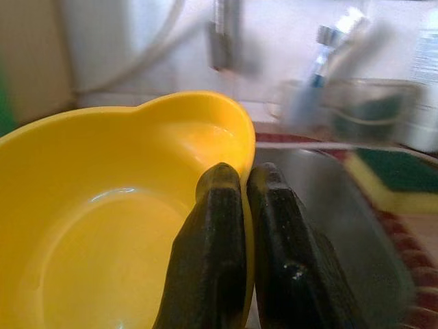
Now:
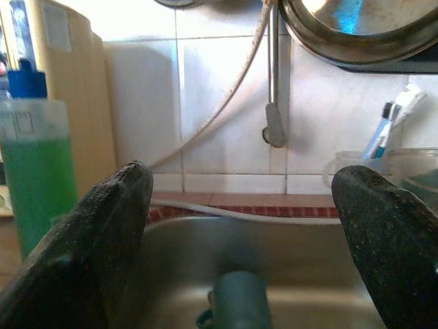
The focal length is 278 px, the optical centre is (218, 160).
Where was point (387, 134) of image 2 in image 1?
[326, 63]
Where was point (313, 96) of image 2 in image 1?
[265, 18]
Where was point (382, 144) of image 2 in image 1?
[322, 74]
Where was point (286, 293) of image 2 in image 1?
hidden
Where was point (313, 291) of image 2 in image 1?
hidden
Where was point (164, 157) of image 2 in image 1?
[117, 76]
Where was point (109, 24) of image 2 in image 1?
out of view
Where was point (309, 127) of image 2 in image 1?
[259, 51]
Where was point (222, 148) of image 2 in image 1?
[173, 70]
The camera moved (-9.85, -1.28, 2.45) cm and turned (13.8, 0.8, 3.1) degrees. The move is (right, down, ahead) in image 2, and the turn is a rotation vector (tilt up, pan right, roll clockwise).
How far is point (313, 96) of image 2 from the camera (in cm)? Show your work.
Match in image 1: (265, 18)
Lens distortion: small
With the camera's turn undone = (265, 18) rotated by (-13.8, -0.8, -3.1) degrees = (252, 93)
Parallax in x = 252 - 313 = -61 px
Pixels from centre = 252 - 218 = 34 px
Depth = (focal length × move right - pixels from centre × move ahead) / parallax = (278 × (-9.85) - 34 × 2.45) / (-61) = (-2738.3 - 83.3) / (-61) = -2821.6 / (-61) = 46.3 cm
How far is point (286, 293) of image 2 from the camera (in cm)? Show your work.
Match in image 1: hidden, so can't triangulate
Depth ≈ 42.8 cm
